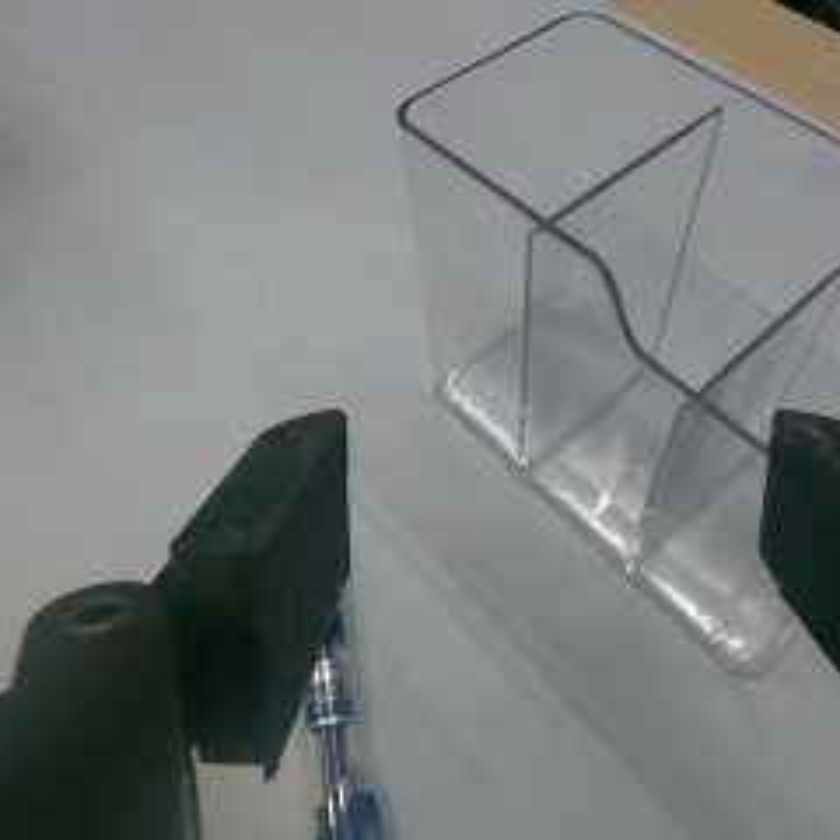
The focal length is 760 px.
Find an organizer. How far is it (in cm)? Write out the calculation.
Location: (694, 267)
Edge pixels: (515, 475), (831, 133)
Size in pixels = √((831 − 515)² + (475 − 133)²) = 466 px
Physical size ≈ 11.8 cm
Depth = focal length × physical size ÷ size in pixels = 760 × 11.8 ÷ 466 = 19.2 cm
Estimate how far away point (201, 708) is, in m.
0.070
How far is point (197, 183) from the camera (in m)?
0.301
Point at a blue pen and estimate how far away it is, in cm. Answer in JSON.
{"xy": [348, 796], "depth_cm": 17.7}
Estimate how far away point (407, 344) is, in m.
0.255
